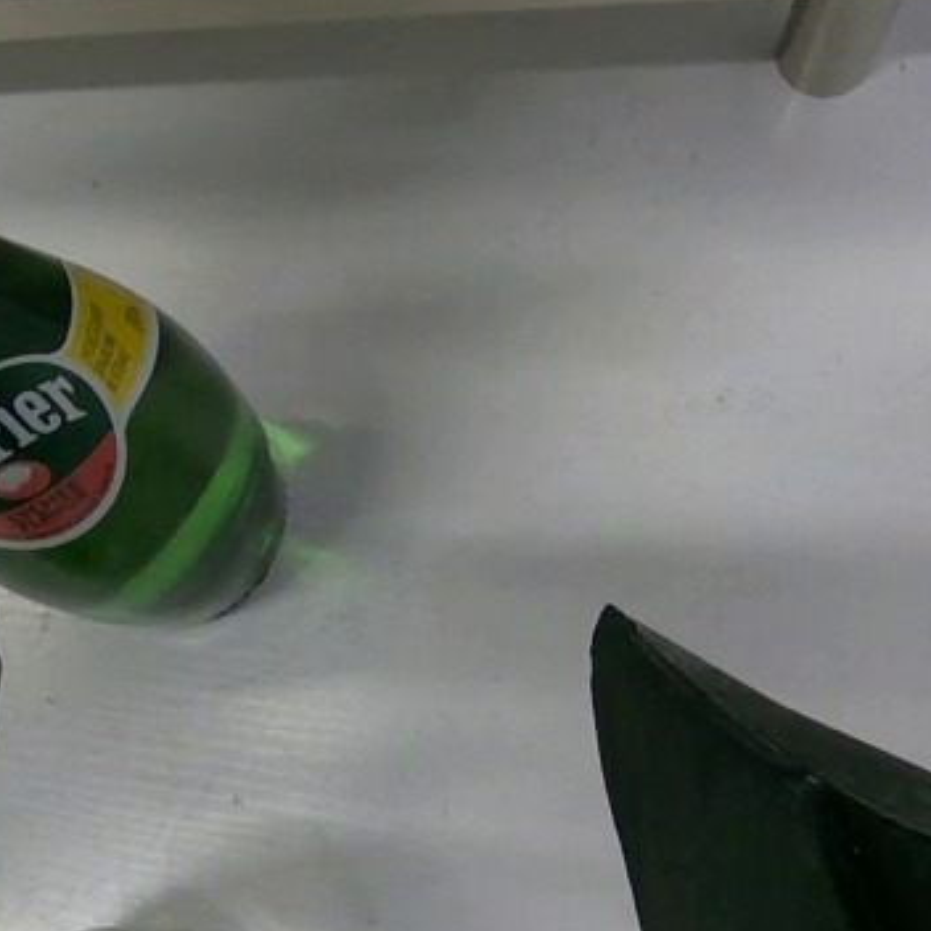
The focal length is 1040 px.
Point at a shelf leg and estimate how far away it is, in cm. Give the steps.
Location: (837, 30)
Endpoints: (788, 22), (878, 52)
Size in the image = √((878 − 788)² + (52 − 22)²) = 95 px
Real size ≈ 2.4 cm
Depth = focal length × real size / size in the image = 1040 × 2.4 / 95 = 26.3 cm
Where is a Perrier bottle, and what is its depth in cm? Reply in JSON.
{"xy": [48, 424], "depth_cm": 17.1}
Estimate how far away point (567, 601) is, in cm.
26.4
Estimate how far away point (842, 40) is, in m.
0.263
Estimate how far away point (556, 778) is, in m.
0.254
